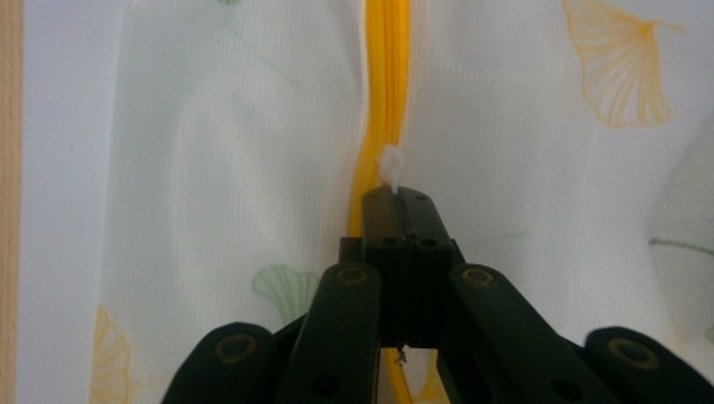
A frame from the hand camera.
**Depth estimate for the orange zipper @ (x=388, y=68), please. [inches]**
4.9in.

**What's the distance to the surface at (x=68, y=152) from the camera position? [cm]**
12.0cm.

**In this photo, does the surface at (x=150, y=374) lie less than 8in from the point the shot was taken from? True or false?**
True.

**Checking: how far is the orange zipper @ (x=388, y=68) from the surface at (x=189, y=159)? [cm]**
7.6cm.

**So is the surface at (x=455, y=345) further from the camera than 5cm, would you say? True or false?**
True.

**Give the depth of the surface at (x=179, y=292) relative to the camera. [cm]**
12.2cm.

